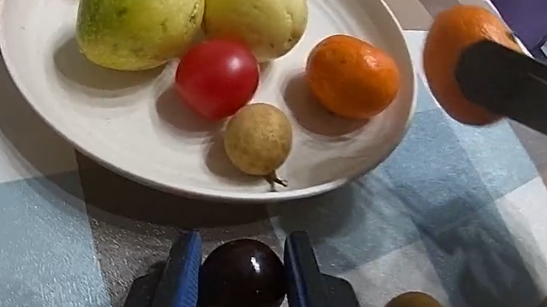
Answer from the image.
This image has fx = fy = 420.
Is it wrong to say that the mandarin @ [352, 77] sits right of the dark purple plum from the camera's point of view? no
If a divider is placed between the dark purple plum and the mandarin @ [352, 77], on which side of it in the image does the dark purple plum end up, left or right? left
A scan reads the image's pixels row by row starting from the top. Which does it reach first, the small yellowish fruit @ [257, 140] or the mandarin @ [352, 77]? the mandarin
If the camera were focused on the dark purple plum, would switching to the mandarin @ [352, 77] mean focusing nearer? no
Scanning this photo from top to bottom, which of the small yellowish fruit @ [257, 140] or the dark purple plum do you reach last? the dark purple plum
